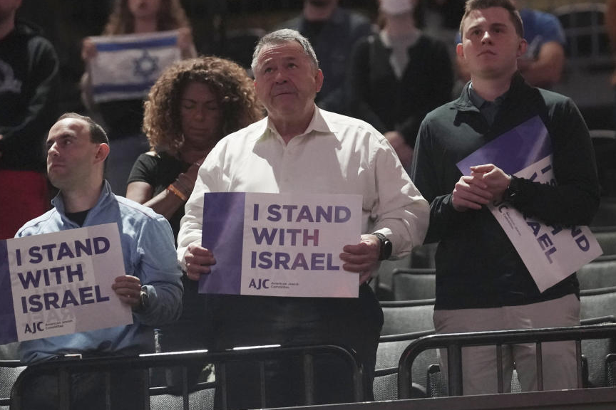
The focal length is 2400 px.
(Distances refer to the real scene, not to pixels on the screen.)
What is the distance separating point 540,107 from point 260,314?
1.39 m

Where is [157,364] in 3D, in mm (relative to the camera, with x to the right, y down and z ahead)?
(-510, 539, 8126)

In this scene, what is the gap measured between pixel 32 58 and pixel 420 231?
4111 millimetres

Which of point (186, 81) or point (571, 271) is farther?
point (186, 81)

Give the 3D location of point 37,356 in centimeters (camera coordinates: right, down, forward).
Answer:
(-97, 54, 861)

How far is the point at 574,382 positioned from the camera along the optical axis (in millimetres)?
8594

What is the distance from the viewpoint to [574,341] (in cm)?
875

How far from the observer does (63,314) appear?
8322 millimetres

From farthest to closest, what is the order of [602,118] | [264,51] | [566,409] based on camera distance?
[602,118]
[264,51]
[566,409]

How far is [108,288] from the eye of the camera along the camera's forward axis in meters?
8.35

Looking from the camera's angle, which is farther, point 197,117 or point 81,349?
point 197,117

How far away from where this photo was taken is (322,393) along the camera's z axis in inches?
327

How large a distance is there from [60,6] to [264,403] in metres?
11.0

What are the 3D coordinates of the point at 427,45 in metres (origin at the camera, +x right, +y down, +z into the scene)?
(0.70, -0.93, 14.01)

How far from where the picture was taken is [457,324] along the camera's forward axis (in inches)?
350

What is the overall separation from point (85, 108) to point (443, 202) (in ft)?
27.6

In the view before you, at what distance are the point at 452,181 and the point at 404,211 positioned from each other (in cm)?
56

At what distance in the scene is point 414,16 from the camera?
48.8ft

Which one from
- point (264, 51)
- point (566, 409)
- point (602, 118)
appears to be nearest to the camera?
point (566, 409)

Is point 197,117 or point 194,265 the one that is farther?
point 197,117

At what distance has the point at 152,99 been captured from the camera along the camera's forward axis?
10649mm

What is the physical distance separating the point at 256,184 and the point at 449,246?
81 cm

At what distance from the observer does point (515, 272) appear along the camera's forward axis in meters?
8.83
